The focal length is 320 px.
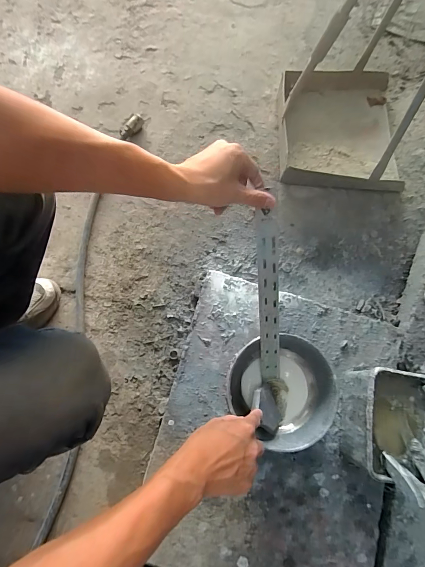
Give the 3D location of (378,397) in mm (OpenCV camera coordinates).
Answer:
(251, 174, 481)

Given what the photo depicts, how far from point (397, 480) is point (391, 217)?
1.706 feet

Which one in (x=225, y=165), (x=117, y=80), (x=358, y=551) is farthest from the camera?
(x=117, y=80)

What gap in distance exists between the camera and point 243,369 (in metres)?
0.543

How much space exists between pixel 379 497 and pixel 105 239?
70.1cm

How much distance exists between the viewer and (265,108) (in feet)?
2.549

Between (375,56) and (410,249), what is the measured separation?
1.669 feet

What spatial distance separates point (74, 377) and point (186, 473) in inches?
6.21

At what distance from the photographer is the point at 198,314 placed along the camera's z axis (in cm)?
60.0

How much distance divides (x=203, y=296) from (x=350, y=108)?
591mm

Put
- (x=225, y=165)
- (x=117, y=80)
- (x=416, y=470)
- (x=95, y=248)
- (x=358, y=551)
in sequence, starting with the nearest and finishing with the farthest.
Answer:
(x=225, y=165) → (x=416, y=470) → (x=358, y=551) → (x=95, y=248) → (x=117, y=80)

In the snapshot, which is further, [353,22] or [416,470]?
[353,22]

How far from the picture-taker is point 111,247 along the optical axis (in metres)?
0.700

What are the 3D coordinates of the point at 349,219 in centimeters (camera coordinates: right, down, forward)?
(30.5, -14.2, 72.1)

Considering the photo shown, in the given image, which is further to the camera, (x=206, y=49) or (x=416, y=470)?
(x=206, y=49)

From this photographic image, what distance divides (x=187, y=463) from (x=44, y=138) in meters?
0.348

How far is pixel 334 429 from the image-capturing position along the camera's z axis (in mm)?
548

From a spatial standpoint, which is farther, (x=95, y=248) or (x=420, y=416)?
(x=95, y=248)

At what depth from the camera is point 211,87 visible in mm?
787

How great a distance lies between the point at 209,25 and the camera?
32.64 inches

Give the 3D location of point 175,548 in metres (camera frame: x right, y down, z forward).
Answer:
(-0.058, 0.415, 0.494)

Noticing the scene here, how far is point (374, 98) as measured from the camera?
762 millimetres

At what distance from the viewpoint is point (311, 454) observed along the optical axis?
0.539 meters
